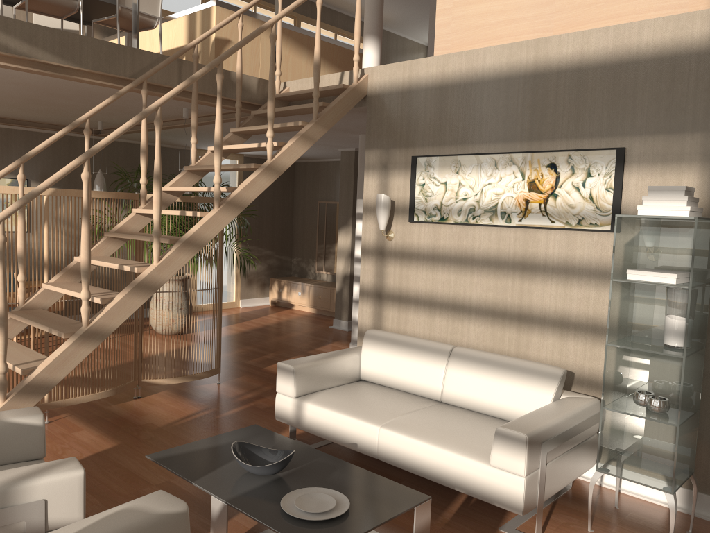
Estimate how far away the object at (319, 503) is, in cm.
262.2
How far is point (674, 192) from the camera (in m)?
2.943
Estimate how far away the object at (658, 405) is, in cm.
302.1
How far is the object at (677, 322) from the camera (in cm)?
299.8
